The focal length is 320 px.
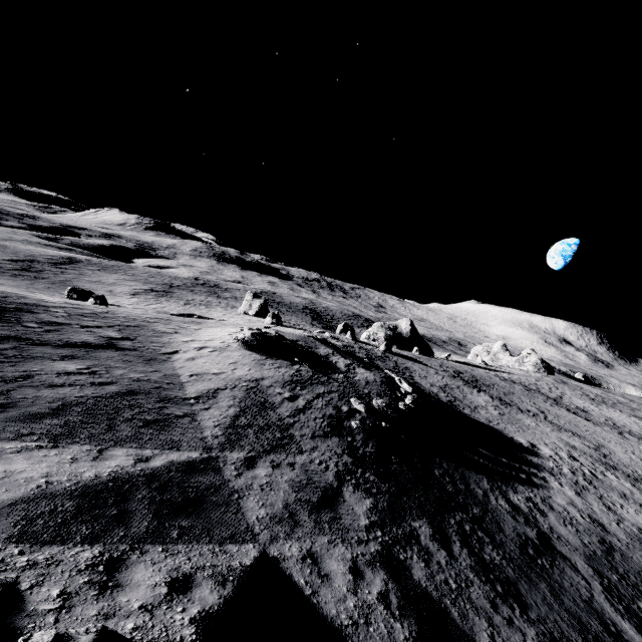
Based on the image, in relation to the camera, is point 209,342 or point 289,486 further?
point 209,342

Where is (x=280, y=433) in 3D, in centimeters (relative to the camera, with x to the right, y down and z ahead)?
(-165, 459, 1305)

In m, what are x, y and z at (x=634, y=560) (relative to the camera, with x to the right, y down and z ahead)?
(13.18, 10.06, 13.49)

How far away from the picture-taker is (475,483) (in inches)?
615

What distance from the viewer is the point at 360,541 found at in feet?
28.9

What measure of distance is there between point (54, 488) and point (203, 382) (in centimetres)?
885

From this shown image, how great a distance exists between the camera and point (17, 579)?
3.96 meters

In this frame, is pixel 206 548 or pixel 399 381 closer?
pixel 206 548

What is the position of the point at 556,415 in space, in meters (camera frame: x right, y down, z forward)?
(27.21, 10.96, 37.12)

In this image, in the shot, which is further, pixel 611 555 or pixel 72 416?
pixel 611 555

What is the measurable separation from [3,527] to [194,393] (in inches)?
348

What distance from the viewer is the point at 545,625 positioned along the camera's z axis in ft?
26.9

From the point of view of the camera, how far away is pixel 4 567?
4098 mm

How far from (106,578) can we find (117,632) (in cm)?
120

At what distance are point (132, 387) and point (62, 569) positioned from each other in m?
8.43

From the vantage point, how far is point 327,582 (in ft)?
22.3

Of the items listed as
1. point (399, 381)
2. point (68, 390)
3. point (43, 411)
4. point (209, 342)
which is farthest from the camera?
point (399, 381)

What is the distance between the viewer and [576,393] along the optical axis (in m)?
60.0

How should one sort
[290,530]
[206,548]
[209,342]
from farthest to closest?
[209,342] → [290,530] → [206,548]

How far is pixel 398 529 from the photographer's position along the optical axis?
33.2 feet

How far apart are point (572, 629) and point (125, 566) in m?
11.2

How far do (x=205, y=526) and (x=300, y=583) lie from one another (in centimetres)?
230

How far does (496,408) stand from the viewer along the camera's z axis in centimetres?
3216
